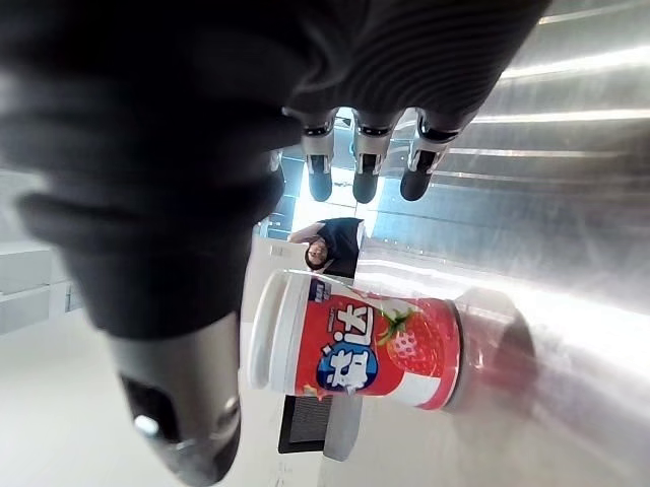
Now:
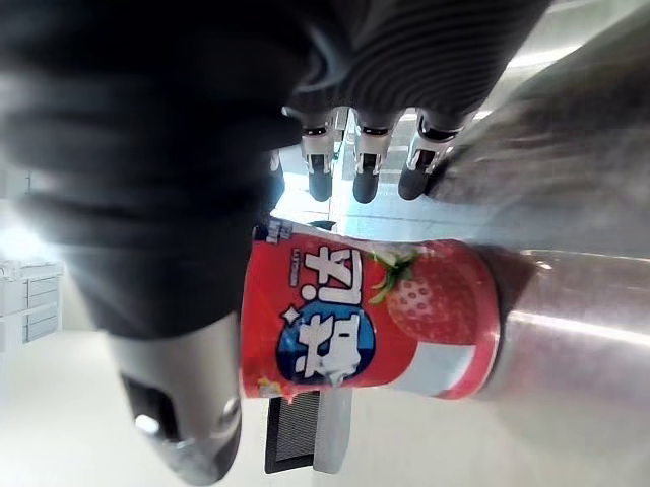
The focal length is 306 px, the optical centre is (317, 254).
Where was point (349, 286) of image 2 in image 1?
[364, 333]
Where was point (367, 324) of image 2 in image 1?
[373, 358]
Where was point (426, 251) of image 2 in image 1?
[417, 310]
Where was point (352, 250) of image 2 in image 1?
[368, 307]
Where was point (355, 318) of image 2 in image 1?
[366, 353]
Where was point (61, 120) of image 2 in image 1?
on the gripper
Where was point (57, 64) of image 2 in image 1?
on the gripper
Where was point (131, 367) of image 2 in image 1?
on the gripper
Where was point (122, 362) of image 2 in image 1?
on the gripper
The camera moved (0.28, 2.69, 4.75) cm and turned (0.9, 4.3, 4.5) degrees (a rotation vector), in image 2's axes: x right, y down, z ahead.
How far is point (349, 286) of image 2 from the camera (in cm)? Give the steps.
Same point in image 1: (364, 333)
Lens distortion: small
With the camera's turn undone = (364, 333) rotated by (-0.9, -4.3, -4.5) degrees = (347, 334)
Parallax in y = 334 - 286 = 48 px
Pixels from centre = 334 - 254 = 80 px
Depth = (focal length · move down - pixels from centre · move ahead) / parallax = (306 · 2.69 - 80 · 4.75) / 48 = (823.14 - 380) / 48 = 443.14 / 48 = 9.2 cm
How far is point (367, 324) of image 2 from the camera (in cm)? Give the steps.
Same point in image 1: (373, 358)
Lens distortion: small
With the camera's turn undone = (373, 358) rotated by (-0.9, -4.3, -4.5) degrees = (358, 358)
Parallax in y = 358 - 324 = 34 px
Pixels from centre = 358 - 254 = 104 px
Depth = (focal length · move down - pixels from centre · move ahead) / parallax = (306 · 2.69 - 104 · 4.75) / 34 = (823.14 - 494) / 34 = 329.14 / 34 = 9.7 cm
